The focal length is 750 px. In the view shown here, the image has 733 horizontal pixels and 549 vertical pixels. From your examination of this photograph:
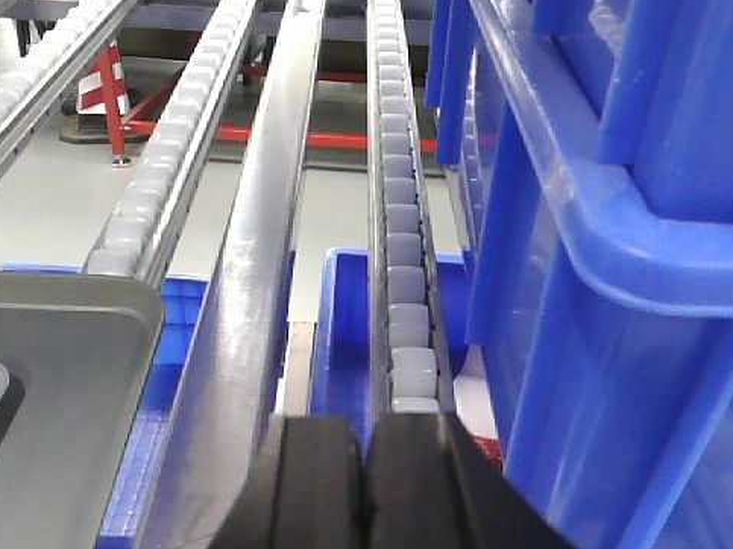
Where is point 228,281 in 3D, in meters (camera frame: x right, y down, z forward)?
(-0.073, 0.004, 0.395)

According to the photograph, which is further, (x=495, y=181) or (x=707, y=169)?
(x=495, y=181)

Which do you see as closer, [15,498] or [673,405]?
[673,405]

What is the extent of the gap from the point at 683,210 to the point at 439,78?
455 millimetres

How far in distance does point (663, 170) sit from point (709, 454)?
9.8 cm

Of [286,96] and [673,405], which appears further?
[286,96]

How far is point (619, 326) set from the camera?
0.195 meters

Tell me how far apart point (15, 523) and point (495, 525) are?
25.1 cm

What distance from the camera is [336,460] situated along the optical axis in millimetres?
97

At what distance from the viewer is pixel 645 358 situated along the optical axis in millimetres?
199

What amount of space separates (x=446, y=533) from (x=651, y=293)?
3.72 inches

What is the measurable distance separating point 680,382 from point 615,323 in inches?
1.05

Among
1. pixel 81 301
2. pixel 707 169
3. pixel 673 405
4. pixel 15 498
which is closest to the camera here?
pixel 707 169

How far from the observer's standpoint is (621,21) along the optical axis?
0.664 ft

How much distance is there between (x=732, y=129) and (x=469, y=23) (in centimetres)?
35.2

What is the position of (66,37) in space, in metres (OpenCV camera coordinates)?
(-0.299, -0.237, 0.740)

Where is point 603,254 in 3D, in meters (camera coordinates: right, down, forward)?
(0.052, -0.005, 0.165)

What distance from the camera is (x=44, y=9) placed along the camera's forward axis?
3.059 ft

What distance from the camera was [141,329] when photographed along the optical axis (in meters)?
0.352

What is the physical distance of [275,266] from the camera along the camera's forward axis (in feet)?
1.334

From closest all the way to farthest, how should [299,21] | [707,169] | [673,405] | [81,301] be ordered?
[707,169] → [673,405] → [81,301] → [299,21]

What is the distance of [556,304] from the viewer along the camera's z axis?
21.8 centimetres

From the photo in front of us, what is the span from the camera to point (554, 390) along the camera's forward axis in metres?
0.238
